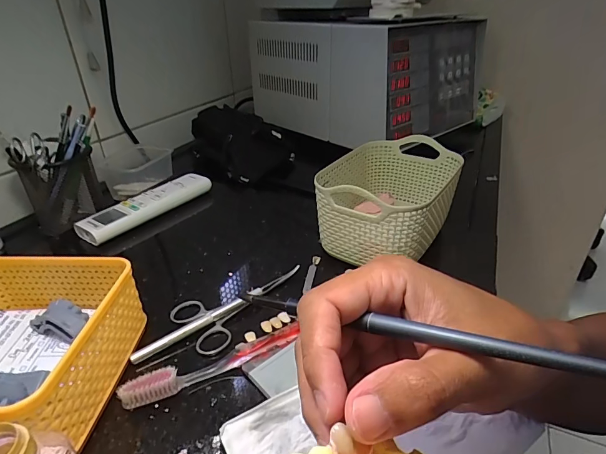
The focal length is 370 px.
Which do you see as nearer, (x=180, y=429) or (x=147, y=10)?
(x=180, y=429)

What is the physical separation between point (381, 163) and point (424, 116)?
27.0cm

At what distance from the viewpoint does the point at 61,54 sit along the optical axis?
0.578 m

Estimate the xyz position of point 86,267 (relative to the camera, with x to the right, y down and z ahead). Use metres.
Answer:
(-0.174, 0.033, 0.300)

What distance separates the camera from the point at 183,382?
0.266m

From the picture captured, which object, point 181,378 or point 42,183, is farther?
point 42,183

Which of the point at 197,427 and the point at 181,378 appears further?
the point at 181,378

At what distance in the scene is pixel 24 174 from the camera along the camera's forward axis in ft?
1.472

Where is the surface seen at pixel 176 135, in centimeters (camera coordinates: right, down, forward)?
(-26.5, -19.3, 78.9)

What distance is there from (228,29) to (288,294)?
0.802 metres

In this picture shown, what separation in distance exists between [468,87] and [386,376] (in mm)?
772

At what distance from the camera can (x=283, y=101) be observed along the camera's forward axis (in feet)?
2.439

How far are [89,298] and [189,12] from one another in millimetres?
906

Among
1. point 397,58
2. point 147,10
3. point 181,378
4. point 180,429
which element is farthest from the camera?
point 147,10

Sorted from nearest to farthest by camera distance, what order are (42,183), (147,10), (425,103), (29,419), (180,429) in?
(29,419)
(180,429)
(42,183)
(425,103)
(147,10)

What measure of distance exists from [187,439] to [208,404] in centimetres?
2.5

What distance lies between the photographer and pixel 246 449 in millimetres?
225

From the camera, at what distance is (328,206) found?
14.01 inches

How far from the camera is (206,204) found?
0.520m

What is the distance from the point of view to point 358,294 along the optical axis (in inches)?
6.19

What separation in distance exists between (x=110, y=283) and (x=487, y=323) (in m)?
0.278

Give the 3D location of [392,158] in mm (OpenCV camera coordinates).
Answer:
(113, -87, 470)

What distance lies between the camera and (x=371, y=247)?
0.351m
